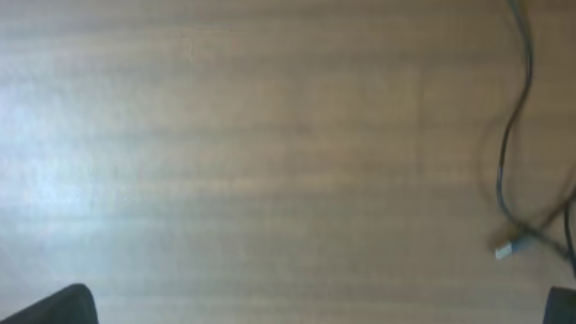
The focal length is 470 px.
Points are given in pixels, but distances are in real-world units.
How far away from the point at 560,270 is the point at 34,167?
0.453m

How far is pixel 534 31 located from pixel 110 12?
380 millimetres

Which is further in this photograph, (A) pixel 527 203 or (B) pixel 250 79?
(B) pixel 250 79

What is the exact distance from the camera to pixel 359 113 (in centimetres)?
39.8

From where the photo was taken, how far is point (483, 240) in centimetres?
37.3

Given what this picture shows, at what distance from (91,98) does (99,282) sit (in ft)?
0.526

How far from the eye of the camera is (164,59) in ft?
1.409

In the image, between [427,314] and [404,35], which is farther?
[404,35]

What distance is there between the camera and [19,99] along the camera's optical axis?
0.445m

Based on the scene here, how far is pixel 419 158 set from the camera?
387 mm

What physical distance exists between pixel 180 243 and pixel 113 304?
0.075 m

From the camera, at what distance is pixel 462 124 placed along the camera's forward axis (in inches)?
15.13

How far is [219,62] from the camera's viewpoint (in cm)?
42.1

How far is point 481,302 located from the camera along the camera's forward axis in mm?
368

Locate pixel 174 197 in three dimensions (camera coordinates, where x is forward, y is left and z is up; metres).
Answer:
(0.414, 0.095, -0.030)

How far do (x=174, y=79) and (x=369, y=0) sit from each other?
0.187 m

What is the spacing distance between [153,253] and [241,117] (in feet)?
0.445

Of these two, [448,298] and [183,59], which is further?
[183,59]

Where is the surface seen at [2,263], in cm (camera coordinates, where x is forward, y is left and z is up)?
(43.0, 24.5, -8.6)

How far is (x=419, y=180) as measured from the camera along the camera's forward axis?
1.263ft

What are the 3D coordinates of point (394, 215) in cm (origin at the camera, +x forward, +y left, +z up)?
(38.5, -8.8, -4.3)
